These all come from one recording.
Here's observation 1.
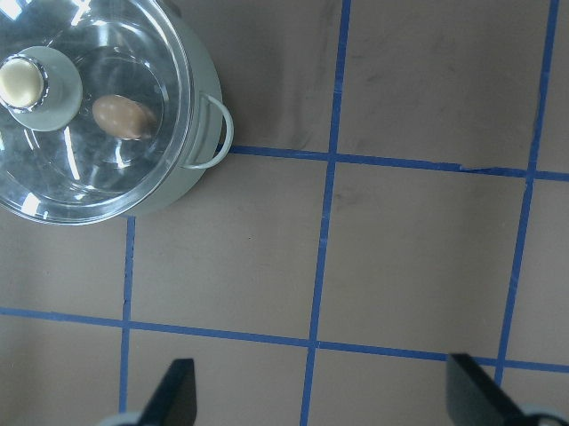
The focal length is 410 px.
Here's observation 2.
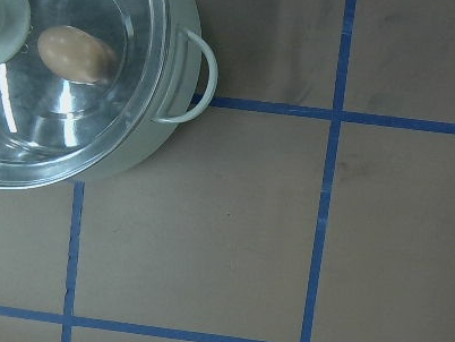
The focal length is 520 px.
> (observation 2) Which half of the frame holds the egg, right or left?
Left
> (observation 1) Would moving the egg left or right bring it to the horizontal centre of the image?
Right
